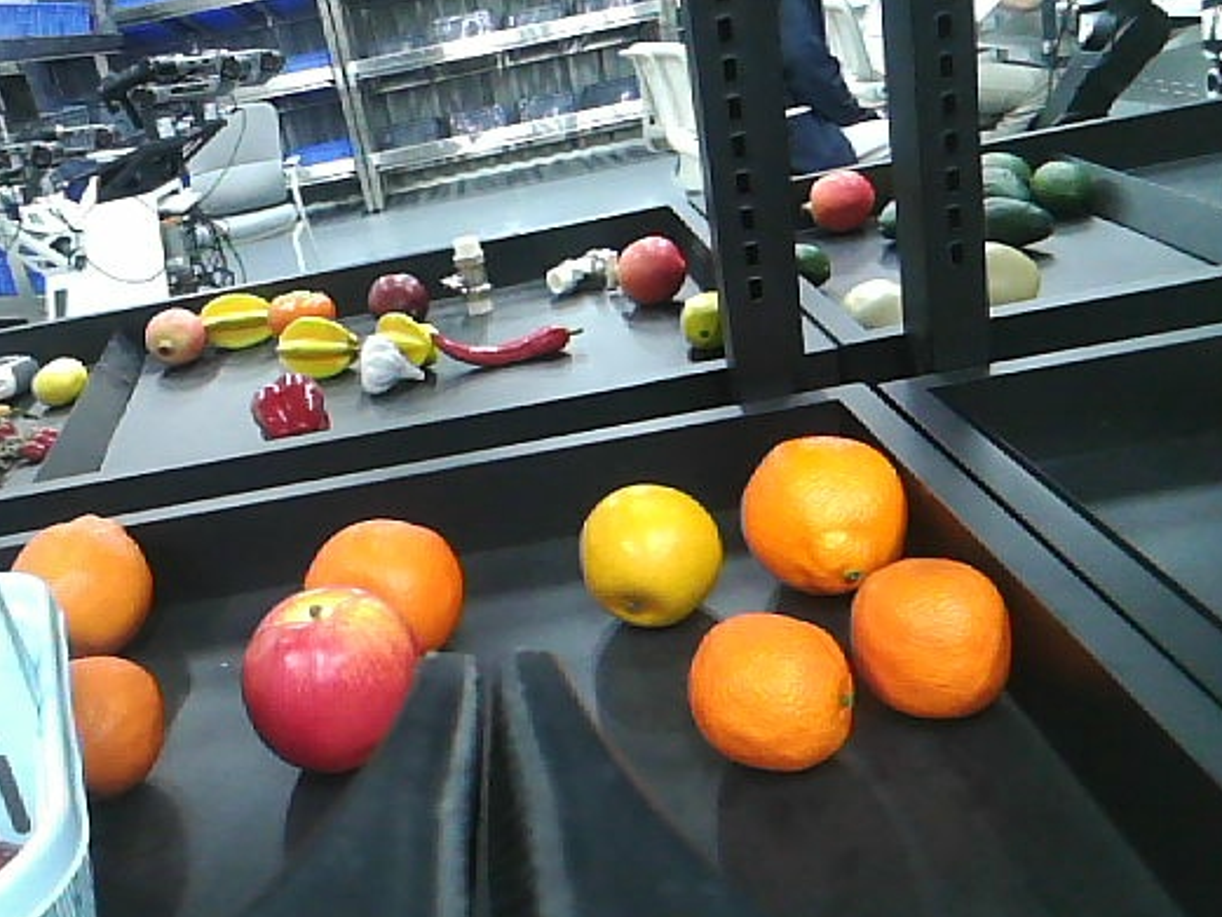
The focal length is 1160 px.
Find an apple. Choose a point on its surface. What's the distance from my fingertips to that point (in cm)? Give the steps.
Where the fingertips would meet: pixel (483, 738), depth ~ 12.0 cm
Apple: pixel (329, 660), depth ~ 59.5 cm
Forward = object depth - fingertip depth = 59.5 - 12.0 = 47.5 cm
Right of the fingertips ~ -7.8 cm
Down from the fingertips ~ 7.9 cm
Straight-line distance = sqrt(forward**2 + right**2 + down**2) = sqrt(47.5**2 + (-7.8)**2 + 7.9**2) = 48.8 cm
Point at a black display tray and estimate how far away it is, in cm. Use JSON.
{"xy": [1012, 871], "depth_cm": 47.0}
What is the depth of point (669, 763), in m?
0.578
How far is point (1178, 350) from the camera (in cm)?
79.0
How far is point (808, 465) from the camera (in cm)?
68.0
